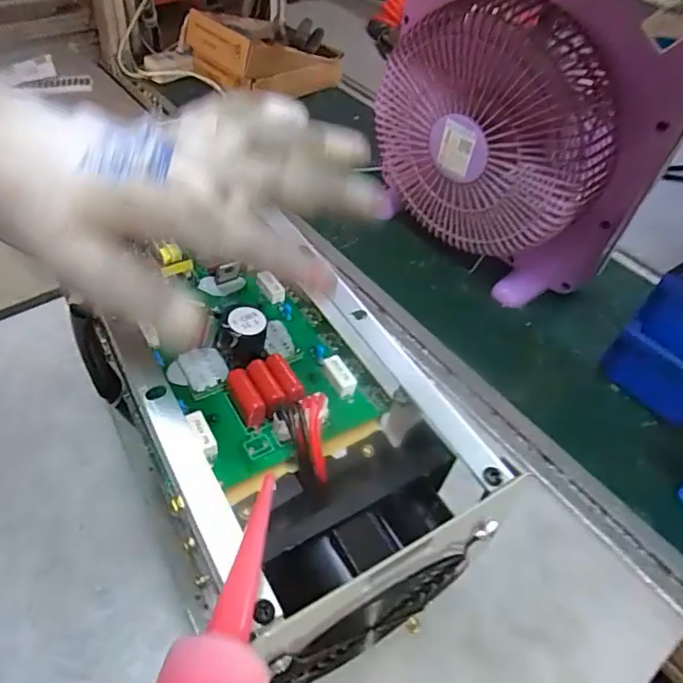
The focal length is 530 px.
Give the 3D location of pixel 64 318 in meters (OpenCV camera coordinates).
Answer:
(-0.299, -0.025, 0.540)

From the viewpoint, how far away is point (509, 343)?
611 millimetres

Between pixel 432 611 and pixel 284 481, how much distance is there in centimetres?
22.5

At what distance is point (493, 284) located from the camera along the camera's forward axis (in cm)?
65.4

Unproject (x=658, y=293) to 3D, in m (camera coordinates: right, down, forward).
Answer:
(0.289, -0.045, 0.520)

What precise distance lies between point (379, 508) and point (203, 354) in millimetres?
127

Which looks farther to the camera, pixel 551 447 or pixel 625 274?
pixel 625 274

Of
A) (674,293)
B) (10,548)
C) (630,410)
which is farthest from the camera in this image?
(630,410)

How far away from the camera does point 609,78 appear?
45.6 cm

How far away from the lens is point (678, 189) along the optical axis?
2.896 ft

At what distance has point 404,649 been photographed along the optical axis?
1.314ft

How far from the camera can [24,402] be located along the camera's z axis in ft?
1.583

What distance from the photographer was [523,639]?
41.1cm

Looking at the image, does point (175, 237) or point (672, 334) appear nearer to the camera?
point (175, 237)

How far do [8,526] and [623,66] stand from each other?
623 mm

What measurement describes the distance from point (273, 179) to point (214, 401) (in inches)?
4.77

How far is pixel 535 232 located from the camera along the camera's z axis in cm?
56.8

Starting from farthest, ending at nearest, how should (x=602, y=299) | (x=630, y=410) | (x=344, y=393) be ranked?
(x=602, y=299)
(x=630, y=410)
(x=344, y=393)

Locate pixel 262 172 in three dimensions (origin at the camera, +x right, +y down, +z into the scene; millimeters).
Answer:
(-34, -73, 221)

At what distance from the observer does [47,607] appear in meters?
0.373

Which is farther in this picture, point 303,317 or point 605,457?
point 605,457

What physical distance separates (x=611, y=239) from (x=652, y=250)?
220 mm

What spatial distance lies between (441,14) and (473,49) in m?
0.052
